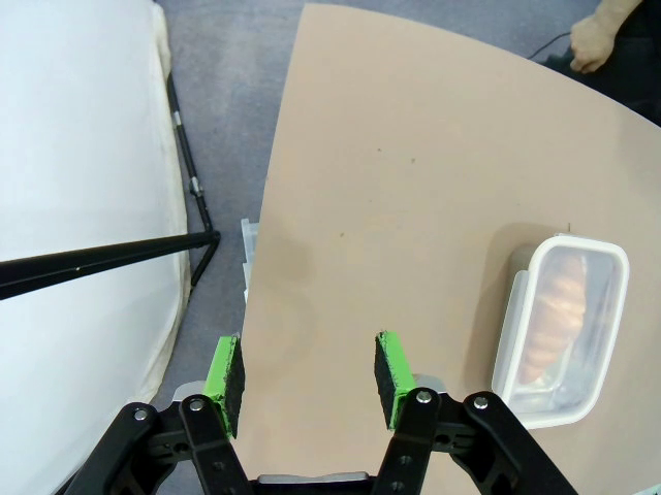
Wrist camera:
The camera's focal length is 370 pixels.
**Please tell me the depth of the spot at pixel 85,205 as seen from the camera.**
About 0.754 m

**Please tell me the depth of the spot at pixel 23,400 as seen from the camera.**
About 0.568 m

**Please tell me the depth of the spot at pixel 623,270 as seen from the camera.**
About 0.288 m

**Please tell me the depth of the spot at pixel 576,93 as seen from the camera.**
About 0.330 m

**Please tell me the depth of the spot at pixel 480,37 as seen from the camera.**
About 1.176 m

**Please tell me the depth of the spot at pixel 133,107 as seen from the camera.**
About 0.978 m

